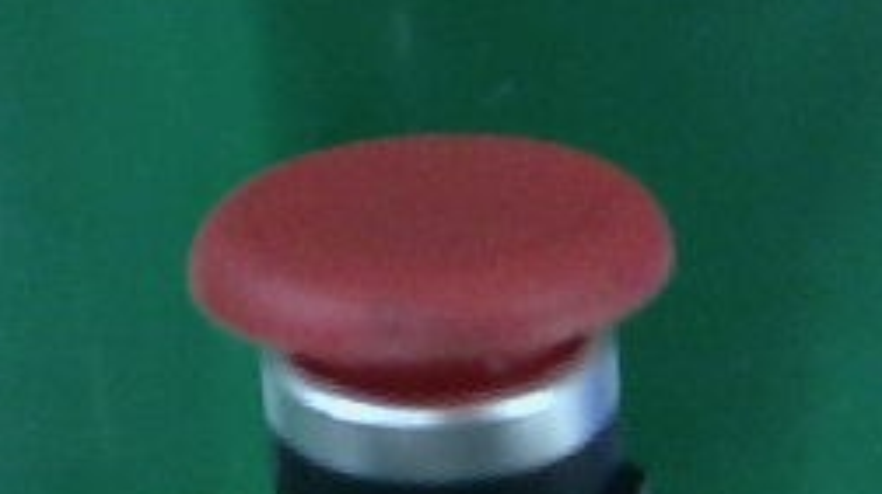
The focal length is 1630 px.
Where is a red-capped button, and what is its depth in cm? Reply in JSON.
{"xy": [425, 268], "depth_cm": 13.9}
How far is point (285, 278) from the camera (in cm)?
14.0
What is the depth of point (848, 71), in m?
0.194
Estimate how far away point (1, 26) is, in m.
0.184
